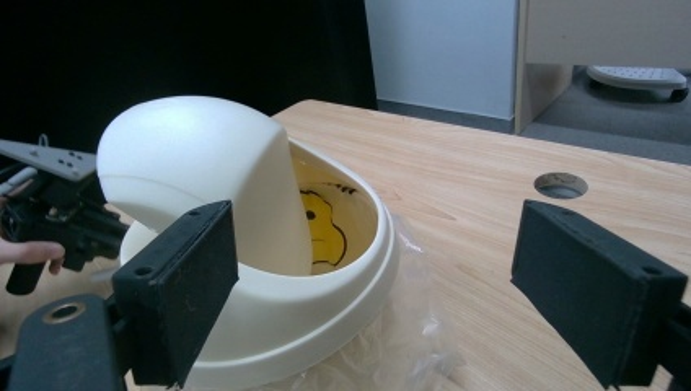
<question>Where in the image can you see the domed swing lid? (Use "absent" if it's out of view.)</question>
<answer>196,171</answer>
